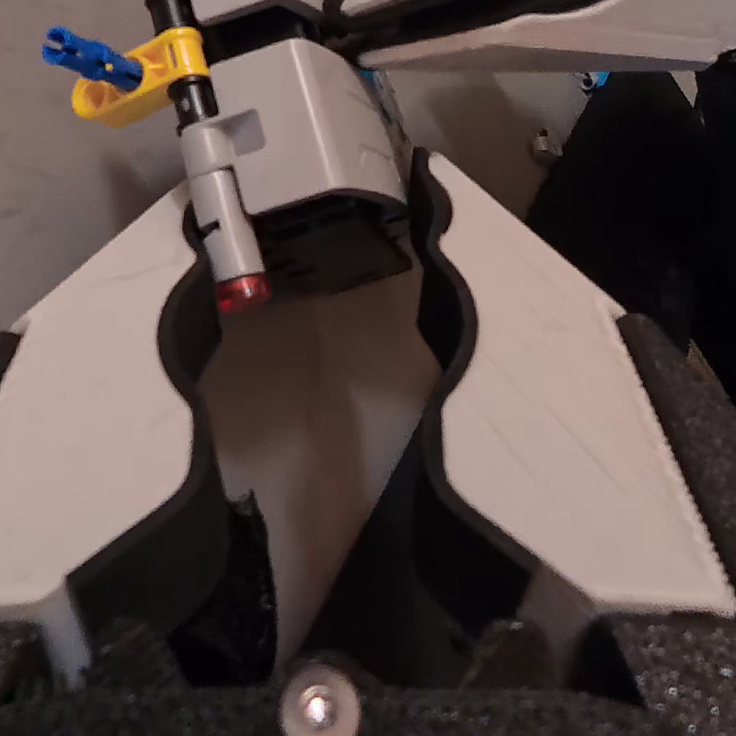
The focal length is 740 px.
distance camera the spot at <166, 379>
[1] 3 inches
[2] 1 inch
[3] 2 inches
[1]
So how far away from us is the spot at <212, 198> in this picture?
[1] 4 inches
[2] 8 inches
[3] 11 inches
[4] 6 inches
[1]
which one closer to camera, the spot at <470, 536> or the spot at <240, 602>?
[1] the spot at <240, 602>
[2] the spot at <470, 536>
[2]
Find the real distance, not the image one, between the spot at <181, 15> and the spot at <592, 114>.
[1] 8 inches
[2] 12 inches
[2]
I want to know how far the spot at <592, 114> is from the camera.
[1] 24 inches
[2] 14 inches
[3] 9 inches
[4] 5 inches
[2]
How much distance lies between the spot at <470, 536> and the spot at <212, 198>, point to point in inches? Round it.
2 inches
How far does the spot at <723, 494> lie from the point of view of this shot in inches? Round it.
3 inches
